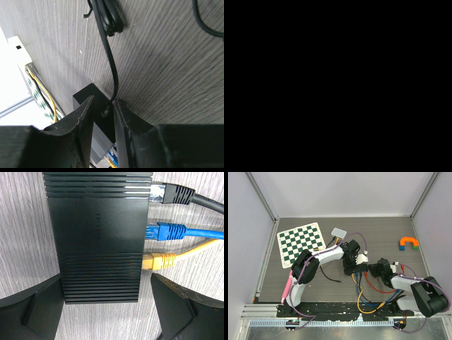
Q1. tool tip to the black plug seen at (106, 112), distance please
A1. 12 mm

